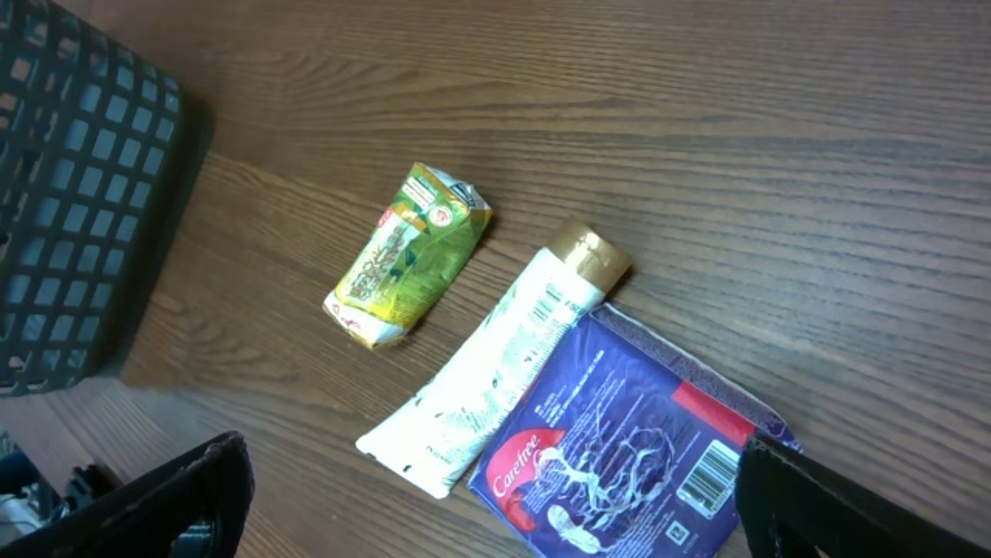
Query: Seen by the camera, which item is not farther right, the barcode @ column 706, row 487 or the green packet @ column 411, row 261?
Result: the green packet
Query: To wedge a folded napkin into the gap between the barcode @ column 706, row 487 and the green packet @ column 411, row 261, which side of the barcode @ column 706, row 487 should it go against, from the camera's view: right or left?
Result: left
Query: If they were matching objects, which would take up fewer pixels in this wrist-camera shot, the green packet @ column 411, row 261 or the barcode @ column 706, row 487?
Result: the green packet
